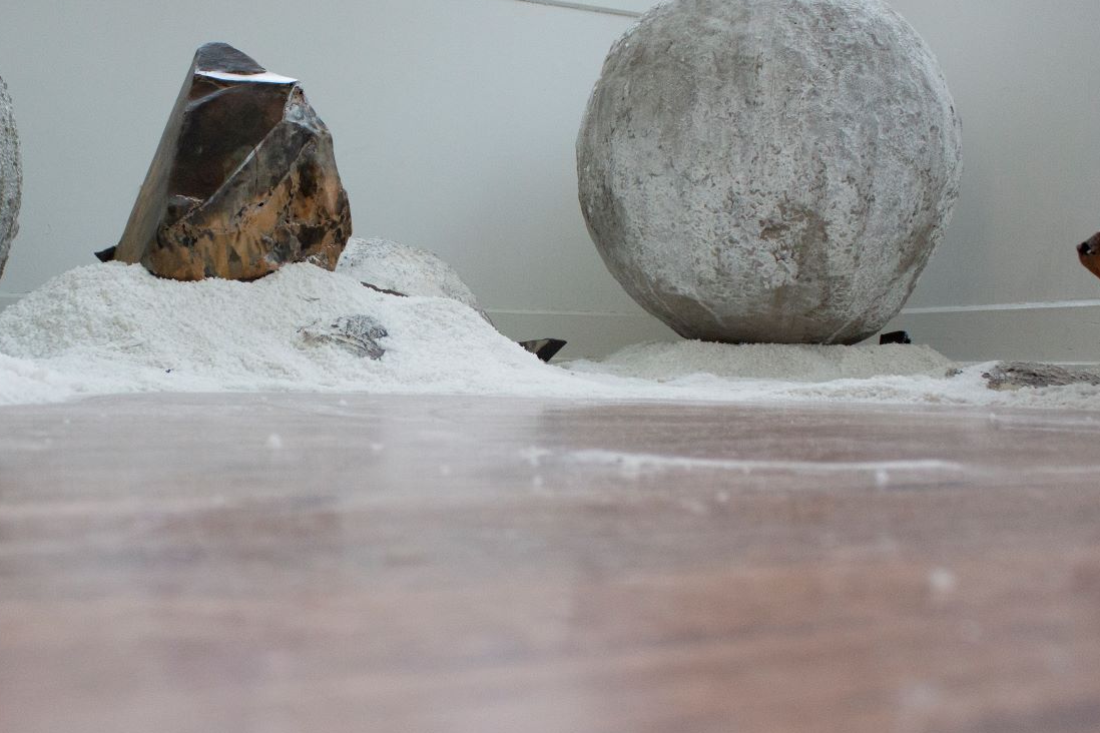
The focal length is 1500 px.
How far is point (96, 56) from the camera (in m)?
2.710
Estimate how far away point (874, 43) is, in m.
2.358
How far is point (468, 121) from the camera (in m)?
2.984
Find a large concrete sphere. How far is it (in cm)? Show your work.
Location: (769, 159)
Opposite edges: (586, 216), (950, 102)
Span in the image = √((950 - 586)² + (216 - 102)²) = 381 px
True span ≈ 60.2 cm
Distance = focal length · true span / span in the image = 1500 · 60.2 / 381 = 237.0 cm
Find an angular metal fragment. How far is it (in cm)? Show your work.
Location: (236, 179)
Opposite edges: (203, 278), (272, 74)
Span in the image = √((272 - 203)² + (278 - 74)²) = 215 px
True span ≈ 30.9 cm
Distance = focal length · true span / span in the image = 1500 · 30.9 / 215 = 215.6 cm
